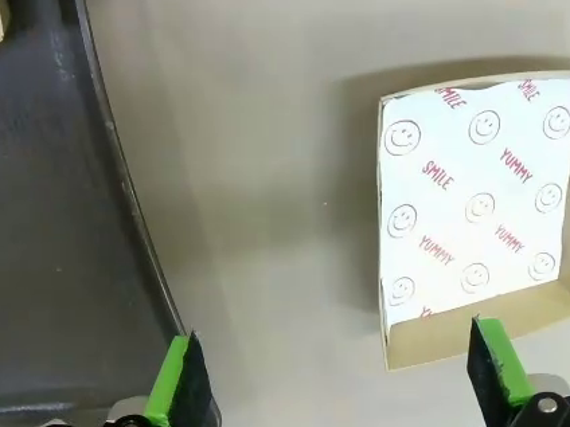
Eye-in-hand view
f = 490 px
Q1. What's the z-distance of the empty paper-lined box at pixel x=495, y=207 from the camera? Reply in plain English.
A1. Seen from the camera, the empty paper-lined box at pixel x=495, y=207 lies at a depth of 0.238 m.

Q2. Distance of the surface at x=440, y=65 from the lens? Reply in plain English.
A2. Relative to the camera, the surface at x=440, y=65 sits at a depth of 0.201 m.

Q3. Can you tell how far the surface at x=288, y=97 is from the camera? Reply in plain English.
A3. Relative to the camera, the surface at x=288, y=97 sits at a depth of 0.200 m.

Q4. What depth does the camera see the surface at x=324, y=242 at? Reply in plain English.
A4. Relative to the camera, the surface at x=324, y=242 sits at a depth of 0.234 m.

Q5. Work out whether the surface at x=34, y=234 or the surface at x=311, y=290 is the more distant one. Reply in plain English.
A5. Depth comparison of the surface at x=34, y=234 and the surface at x=311, y=290: the farther is the surface at x=311, y=290.

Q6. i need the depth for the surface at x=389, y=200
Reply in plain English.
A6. The z-distance from the camera to the surface at x=389, y=200 is 0.226 m.

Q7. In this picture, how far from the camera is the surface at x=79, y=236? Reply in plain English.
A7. The range from the camera to the surface at x=79, y=236 is 0.213 m.

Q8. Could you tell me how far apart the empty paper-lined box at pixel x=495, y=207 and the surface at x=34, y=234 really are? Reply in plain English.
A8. A string stretched from the empty paper-lined box at pixel x=495, y=207 to the surface at x=34, y=234 would measure 0.230 m.

